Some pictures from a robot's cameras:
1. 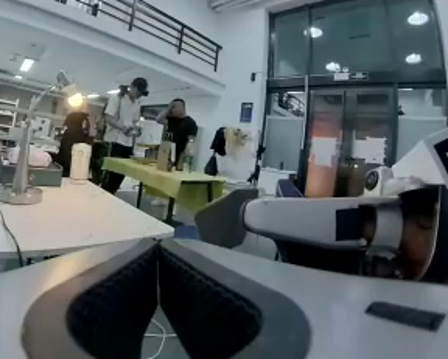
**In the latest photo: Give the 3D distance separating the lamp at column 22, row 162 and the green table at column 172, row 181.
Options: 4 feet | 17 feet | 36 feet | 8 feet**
4 feet

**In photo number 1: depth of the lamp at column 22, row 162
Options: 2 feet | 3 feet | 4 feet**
2 feet

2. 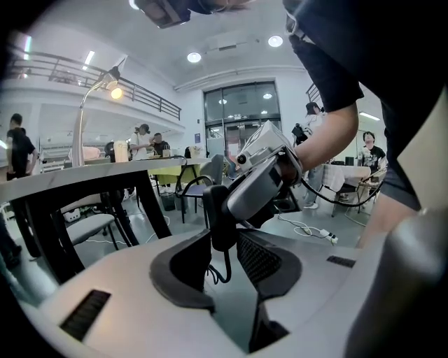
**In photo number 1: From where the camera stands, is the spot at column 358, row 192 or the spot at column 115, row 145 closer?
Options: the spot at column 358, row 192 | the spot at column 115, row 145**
the spot at column 115, row 145

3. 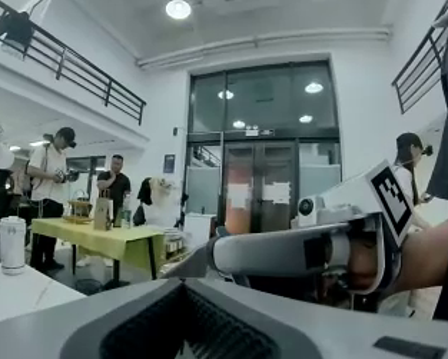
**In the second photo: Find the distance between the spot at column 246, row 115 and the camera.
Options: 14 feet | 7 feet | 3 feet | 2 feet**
14 feet

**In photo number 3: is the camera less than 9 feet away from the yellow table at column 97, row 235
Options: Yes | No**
Yes

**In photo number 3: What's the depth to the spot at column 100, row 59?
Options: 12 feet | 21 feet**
12 feet

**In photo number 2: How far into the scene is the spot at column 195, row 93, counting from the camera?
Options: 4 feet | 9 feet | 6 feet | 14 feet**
14 feet

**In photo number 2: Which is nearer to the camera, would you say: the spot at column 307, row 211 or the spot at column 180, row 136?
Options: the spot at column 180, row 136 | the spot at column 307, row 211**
the spot at column 307, row 211

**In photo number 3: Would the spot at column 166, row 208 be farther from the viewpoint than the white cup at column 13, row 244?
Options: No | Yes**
Yes

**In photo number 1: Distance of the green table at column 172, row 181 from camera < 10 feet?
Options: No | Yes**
Yes

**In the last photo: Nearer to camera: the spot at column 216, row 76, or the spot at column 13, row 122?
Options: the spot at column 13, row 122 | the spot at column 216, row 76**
the spot at column 13, row 122

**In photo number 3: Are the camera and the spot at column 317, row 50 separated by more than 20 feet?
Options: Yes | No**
No

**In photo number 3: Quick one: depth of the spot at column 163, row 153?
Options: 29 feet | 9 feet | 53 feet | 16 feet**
16 feet

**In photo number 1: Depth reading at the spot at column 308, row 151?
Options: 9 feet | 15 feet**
15 feet

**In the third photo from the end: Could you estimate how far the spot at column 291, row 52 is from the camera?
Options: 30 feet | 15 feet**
15 feet

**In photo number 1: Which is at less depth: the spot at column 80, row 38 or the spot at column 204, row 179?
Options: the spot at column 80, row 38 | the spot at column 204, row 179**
the spot at column 204, row 179

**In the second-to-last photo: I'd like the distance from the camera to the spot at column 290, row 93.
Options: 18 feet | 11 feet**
11 feet

